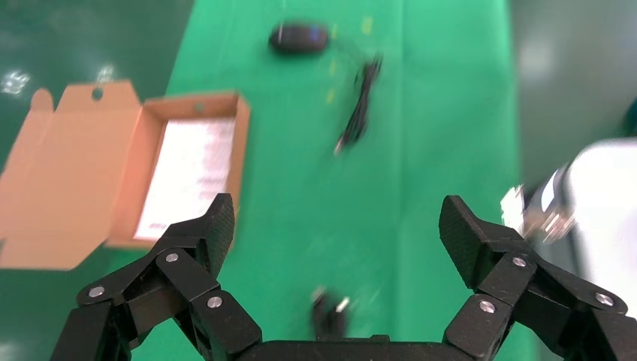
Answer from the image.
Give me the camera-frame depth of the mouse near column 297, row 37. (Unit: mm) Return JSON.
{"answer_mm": 541}
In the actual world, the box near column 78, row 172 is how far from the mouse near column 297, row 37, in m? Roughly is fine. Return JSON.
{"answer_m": 0.40}
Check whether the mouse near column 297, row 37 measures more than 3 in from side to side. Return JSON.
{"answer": false}
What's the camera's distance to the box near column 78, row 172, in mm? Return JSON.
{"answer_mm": 487}
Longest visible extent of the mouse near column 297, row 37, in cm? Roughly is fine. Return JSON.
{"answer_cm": 10}
